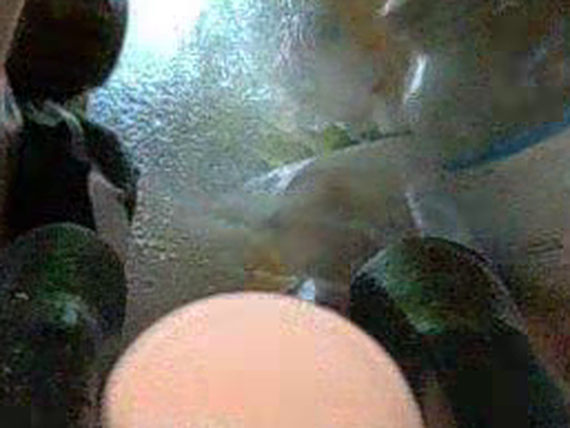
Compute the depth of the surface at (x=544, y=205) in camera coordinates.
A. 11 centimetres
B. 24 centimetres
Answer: B
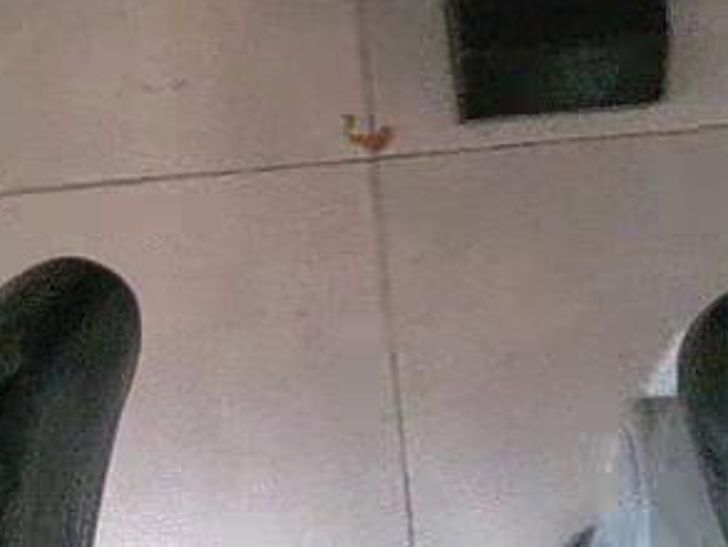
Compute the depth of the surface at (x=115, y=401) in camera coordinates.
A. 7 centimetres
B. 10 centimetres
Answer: B
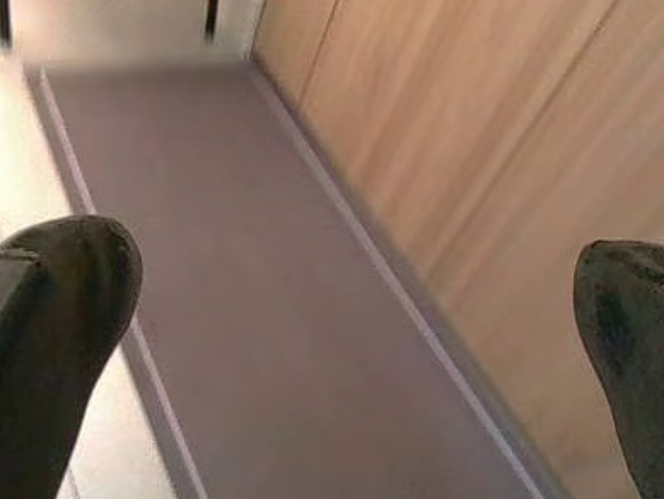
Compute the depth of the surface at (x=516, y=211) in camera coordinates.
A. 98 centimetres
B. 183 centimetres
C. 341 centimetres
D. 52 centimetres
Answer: A
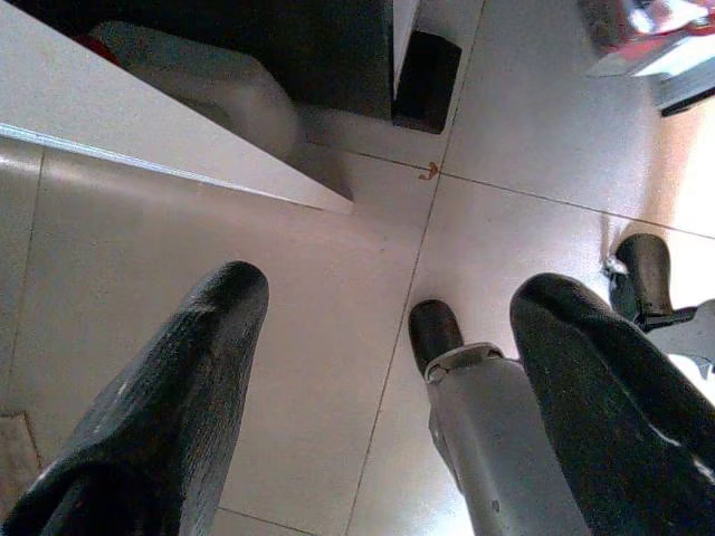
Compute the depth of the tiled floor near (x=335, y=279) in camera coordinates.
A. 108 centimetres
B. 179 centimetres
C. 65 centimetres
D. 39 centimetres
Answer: C
